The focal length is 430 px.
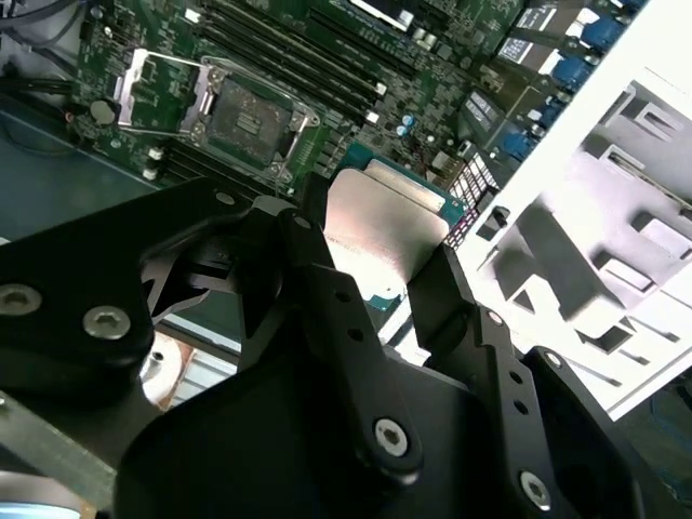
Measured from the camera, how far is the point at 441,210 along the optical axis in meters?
0.14

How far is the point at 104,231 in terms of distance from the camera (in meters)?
0.08

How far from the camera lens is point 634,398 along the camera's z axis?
49.9cm

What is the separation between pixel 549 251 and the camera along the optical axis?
34.1 centimetres

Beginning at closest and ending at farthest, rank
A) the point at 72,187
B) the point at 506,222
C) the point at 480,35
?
the point at 506,222 < the point at 480,35 < the point at 72,187

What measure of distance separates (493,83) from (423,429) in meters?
0.25

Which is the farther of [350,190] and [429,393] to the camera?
[350,190]

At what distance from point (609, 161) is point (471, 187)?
5.26 inches

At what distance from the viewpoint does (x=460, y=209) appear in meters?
0.14

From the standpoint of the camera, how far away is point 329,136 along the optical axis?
0.35 meters

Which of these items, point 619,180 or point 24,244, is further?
point 619,180

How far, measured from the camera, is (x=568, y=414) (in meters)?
0.10

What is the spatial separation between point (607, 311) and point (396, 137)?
7.77 inches

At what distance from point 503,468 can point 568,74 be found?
0.20 meters

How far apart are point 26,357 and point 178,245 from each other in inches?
1.45

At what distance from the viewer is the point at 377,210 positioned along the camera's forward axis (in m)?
0.14

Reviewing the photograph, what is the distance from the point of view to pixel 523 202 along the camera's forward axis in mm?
212

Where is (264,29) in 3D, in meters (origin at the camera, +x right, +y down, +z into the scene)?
(-0.059, -0.168, 0.315)

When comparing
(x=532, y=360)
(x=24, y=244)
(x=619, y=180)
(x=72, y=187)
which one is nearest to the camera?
(x=24, y=244)

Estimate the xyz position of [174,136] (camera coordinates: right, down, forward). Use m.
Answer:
(-0.145, -0.103, 0.365)

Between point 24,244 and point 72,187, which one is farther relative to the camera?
point 72,187

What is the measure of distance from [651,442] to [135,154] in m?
2.14

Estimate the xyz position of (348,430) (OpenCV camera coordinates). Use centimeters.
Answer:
(0.1, 2.4, 6.0)
